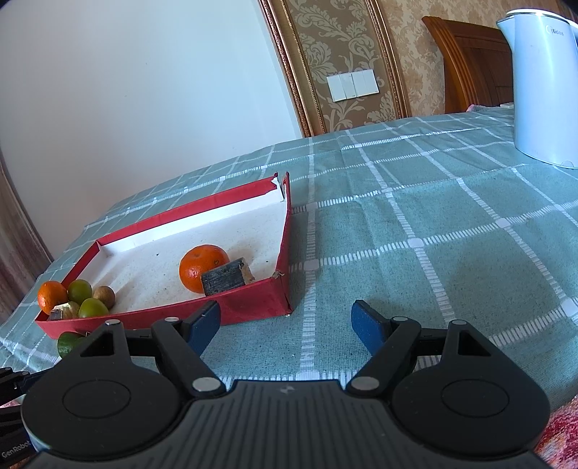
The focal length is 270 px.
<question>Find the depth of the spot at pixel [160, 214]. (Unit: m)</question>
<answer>Seen from the camera, the spot at pixel [160, 214] lies at a depth of 0.346 meters.</answer>
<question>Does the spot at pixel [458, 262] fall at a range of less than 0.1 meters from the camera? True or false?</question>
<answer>False.</answer>
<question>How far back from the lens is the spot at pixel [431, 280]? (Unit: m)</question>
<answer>In camera coordinates, the spot at pixel [431, 280] has a depth of 0.166 meters.</answer>
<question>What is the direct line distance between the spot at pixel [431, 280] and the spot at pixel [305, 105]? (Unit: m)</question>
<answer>The segment joining the spot at pixel [431, 280] and the spot at pixel [305, 105] has a length of 0.755 meters.</answer>
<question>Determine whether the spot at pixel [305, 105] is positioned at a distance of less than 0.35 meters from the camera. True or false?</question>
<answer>False.</answer>
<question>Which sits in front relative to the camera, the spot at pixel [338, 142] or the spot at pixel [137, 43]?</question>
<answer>Depth-wise, of the spot at pixel [338, 142] and the spot at pixel [137, 43], the nearer is the spot at pixel [338, 142].</answer>
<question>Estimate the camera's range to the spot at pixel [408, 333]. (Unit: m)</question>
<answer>Relative to the camera, the spot at pixel [408, 333] sits at a depth of 0.079 meters.</answer>
